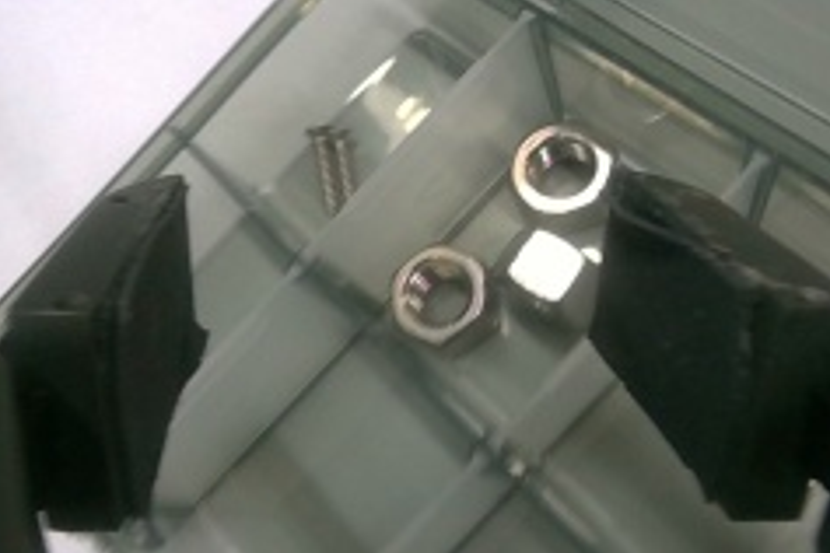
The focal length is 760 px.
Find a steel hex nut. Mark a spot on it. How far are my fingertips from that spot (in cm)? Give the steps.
Where the fingertips would meet: pixel (402, 292), depth: about 11.2 cm
Steel hex nut: pixel (548, 267), depth: about 15.8 cm
Ahead = object depth - fingertip depth = 15.8 - 11.2 = 4.6 cm
Right of the fingertips: about 3.4 cm
Down from the fingertips: about -0.2 cm
Distance = sqrt(ahead^2 + right^2 + down^2) = sqrt(4.6^2 + 3.4^2 + (-0.2)^2) = 5.7 cm
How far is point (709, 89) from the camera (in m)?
0.148
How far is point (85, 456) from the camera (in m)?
0.075
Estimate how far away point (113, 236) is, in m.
0.089
